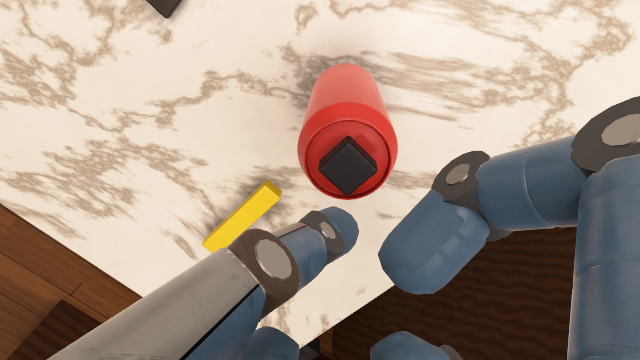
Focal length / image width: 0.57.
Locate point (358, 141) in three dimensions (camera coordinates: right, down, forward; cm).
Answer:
(2.3, -2.3, 22.6)

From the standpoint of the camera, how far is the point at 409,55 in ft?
1.19

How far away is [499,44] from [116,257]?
516 millimetres

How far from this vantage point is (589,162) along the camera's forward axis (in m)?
0.07

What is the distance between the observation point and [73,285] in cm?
170.9

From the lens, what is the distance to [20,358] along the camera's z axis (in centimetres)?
149.5

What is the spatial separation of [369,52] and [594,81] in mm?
222

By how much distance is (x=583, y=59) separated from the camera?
1.166 feet

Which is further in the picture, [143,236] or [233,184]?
[143,236]

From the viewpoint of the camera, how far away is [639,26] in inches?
13.40

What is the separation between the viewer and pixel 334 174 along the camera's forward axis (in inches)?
8.64

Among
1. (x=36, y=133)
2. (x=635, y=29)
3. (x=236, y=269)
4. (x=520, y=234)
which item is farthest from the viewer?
(x=520, y=234)

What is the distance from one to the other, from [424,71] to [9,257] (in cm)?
201.0

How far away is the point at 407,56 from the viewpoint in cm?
36.2

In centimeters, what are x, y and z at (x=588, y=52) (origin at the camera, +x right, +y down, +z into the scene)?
(25.4, -12.1, 35.2)

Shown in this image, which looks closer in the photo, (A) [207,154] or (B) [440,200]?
(B) [440,200]

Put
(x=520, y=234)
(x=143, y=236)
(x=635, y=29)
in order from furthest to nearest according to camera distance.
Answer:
(x=520, y=234) > (x=143, y=236) > (x=635, y=29)

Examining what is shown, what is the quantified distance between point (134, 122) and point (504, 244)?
3.572 ft

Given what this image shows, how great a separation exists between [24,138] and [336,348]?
1.25 meters

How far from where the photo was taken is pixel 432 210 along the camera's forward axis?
106 mm

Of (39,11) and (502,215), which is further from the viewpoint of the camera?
(39,11)

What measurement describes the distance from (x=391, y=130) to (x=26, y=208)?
18.78 inches

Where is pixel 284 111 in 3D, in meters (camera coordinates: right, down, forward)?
(-0.037, -0.072, 0.393)
